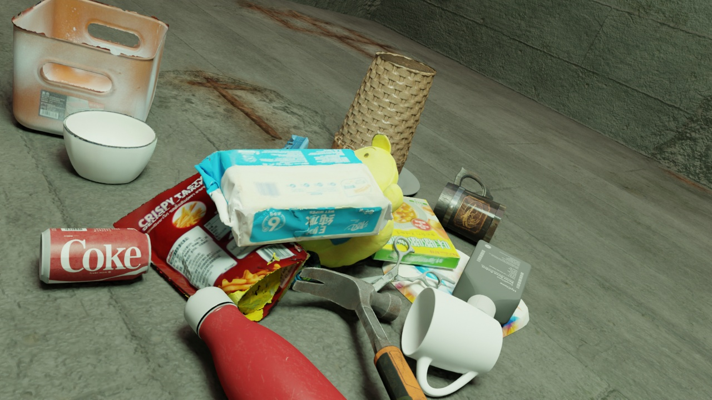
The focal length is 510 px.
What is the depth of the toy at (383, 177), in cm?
72.3
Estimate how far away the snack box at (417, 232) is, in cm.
78.8
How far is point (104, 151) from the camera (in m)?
0.665
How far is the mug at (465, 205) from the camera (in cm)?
89.8
